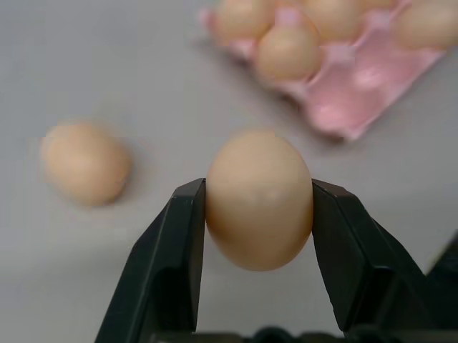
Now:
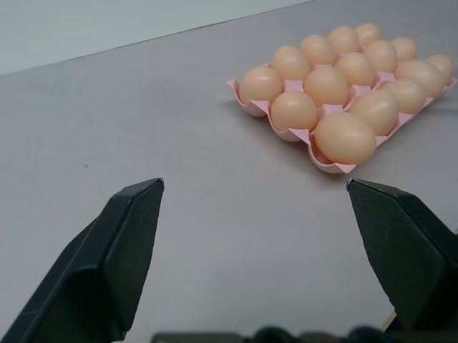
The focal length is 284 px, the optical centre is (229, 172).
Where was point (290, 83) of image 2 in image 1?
[282, 12]
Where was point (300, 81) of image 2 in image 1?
[295, 8]
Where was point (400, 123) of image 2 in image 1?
[424, 64]
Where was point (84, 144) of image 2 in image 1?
[17, 113]
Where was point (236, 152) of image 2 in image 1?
[214, 111]
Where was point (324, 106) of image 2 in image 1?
[327, 44]
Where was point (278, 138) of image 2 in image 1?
[266, 91]
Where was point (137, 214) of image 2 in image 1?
on the gripper
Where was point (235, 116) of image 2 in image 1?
[212, 60]
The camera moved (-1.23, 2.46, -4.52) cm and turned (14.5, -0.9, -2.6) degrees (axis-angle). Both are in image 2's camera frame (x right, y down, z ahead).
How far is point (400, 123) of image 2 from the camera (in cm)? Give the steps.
Same point in image 1: (424, 64)
Lens distortion: small
Without the rotation = (424, 64) rotated by (-14.5, 0.9, 2.6) degrees = (422, 148)
Shift in y = 148 - 123 = 25 px
Pixels from centre = 148 - 172 = -24 px
Depth = (focal length * move down - pixels from centre * move ahead) / shift = (284 * 2.46 - (-24) * (-4.52)) / 25 = (698.64 - 108.48) / 25 = 590.16 / 25 = 23.6 cm
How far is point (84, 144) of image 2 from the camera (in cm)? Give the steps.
Same point in image 1: (17, 113)
Lens distortion: too large to triangulate
Depth by eye ~ 22.7 cm
